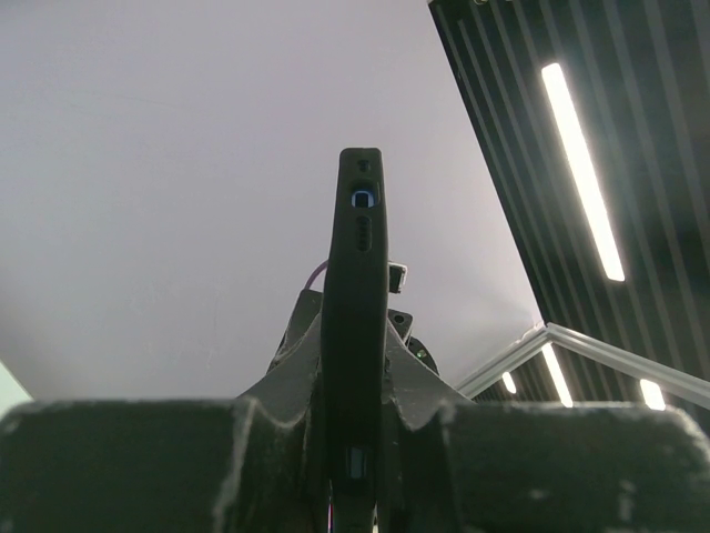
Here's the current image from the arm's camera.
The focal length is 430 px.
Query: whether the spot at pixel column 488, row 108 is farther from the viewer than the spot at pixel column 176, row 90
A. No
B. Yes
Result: B. Yes
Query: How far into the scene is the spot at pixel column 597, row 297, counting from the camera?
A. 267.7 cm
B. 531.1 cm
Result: A. 267.7 cm
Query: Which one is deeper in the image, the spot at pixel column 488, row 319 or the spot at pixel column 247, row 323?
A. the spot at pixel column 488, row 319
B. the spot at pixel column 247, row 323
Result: A. the spot at pixel column 488, row 319
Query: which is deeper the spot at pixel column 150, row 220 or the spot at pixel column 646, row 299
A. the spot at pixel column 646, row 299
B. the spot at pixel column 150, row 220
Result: A. the spot at pixel column 646, row 299
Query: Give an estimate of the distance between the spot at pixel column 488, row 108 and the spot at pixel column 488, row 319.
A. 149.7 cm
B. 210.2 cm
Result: B. 210.2 cm
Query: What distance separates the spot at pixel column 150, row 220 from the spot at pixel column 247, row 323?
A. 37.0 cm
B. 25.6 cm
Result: B. 25.6 cm
